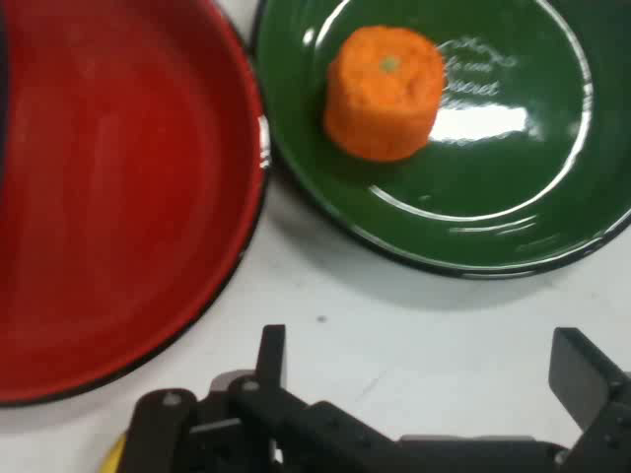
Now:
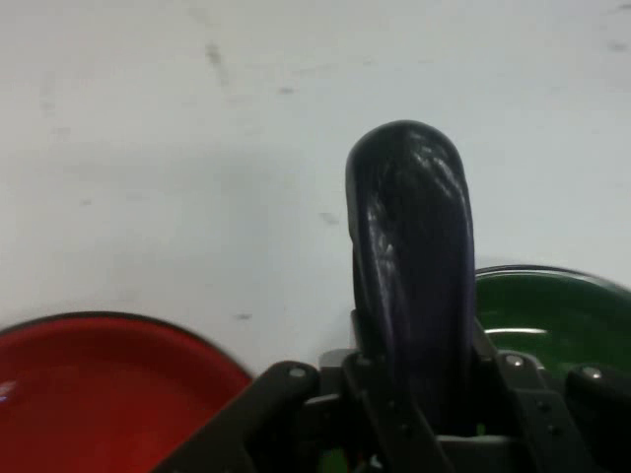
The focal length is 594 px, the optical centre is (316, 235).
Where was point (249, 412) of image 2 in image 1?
on the gripper
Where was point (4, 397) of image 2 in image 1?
out of view
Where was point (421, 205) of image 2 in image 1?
out of view
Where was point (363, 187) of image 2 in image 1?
out of view
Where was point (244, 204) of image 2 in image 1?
out of view
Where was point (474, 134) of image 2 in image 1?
out of view
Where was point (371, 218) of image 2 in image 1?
out of view
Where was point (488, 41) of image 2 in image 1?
out of view
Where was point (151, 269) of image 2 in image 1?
out of view
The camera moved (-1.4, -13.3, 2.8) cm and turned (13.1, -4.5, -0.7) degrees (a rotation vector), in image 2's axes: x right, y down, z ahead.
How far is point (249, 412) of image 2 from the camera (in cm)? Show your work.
Match in image 1: it moves with the camera, so can't triangulate
Depth: about 11.6 cm
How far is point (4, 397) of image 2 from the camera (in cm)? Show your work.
Match in image 1: out of view, so can't triangulate
Depth: about 31.7 cm
